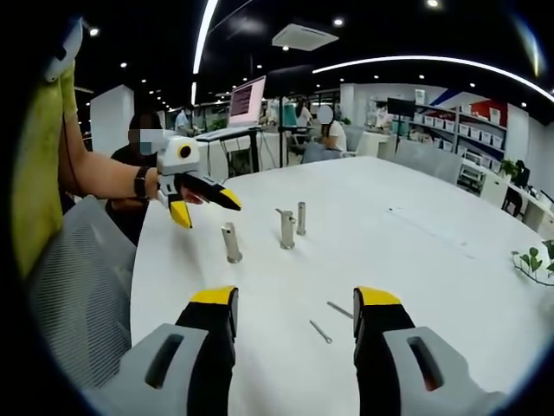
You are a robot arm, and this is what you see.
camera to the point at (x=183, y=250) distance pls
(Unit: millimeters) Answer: The camera is 301 millimeters from the point at (x=183, y=250).
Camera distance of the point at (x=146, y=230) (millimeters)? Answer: Maybe 354 millimeters.
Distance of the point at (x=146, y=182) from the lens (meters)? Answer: Around 0.278 meters.
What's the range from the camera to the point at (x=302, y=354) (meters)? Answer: The camera is 0.149 meters from the point at (x=302, y=354).
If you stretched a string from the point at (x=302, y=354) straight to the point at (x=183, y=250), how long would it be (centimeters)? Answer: Roughly 27.2 centimeters in a straight line.
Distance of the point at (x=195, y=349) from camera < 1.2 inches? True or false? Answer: False.
